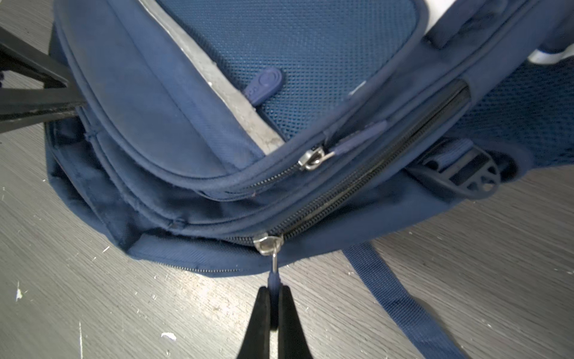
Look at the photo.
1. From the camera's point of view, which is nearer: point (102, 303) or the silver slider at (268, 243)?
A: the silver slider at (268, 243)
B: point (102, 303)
A
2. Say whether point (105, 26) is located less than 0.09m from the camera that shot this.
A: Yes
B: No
B
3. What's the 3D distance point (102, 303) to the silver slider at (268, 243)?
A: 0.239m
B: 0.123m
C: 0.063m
A
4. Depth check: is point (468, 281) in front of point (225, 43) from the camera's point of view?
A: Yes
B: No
B
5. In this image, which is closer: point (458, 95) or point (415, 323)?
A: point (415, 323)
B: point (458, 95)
B
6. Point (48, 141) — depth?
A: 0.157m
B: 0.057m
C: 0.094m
A
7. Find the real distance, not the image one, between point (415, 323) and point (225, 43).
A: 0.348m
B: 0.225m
B
